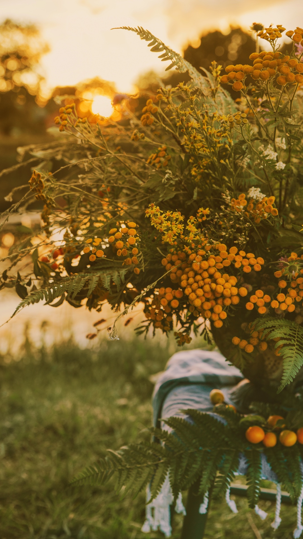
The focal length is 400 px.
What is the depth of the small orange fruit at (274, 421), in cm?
83.7
